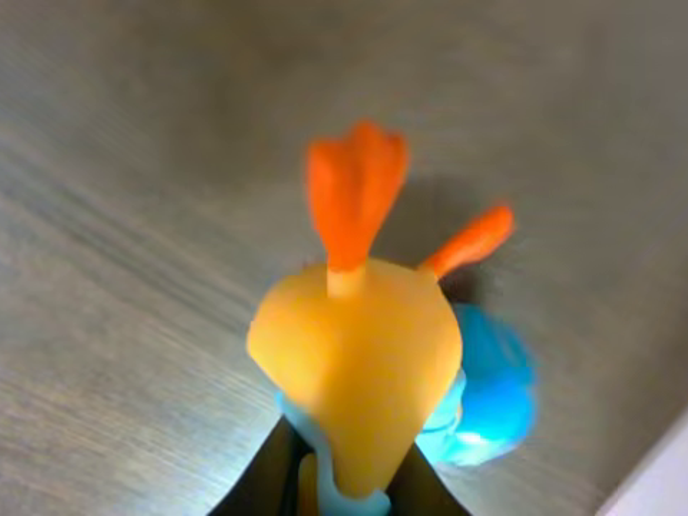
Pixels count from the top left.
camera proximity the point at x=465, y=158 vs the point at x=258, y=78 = The point at x=258, y=78.
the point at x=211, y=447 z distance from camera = 21.0 centimetres.
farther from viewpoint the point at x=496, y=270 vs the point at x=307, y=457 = The point at x=496, y=270.
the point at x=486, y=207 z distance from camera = 20.1 centimetres.
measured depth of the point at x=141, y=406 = 19.6 centimetres.
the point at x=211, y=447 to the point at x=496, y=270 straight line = 15.3 centimetres.
